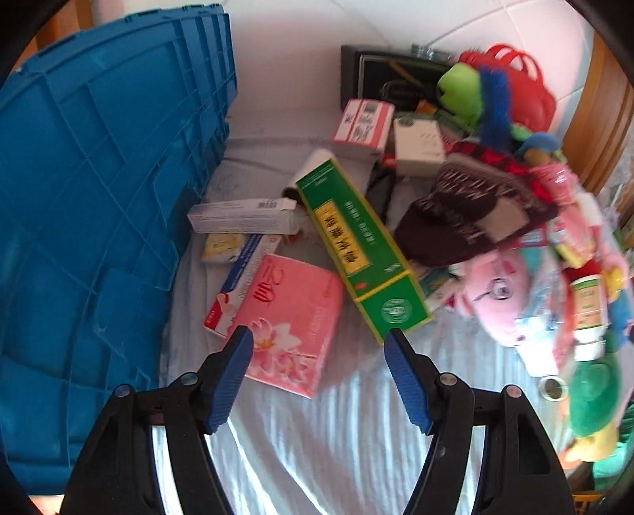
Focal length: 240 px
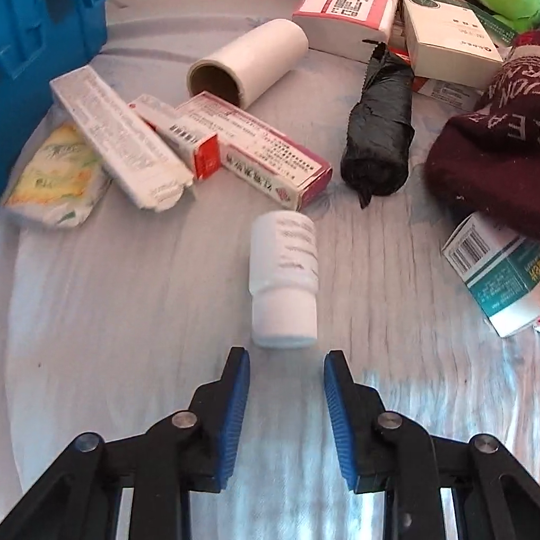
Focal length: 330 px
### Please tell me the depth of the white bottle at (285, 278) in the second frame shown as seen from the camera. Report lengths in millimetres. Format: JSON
{"answer_mm": 116}

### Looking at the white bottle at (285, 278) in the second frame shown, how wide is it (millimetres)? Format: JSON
{"answer_mm": 26}

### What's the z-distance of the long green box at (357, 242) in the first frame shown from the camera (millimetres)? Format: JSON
{"answer_mm": 215}

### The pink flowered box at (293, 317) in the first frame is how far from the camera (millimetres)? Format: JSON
{"answer_mm": 201}

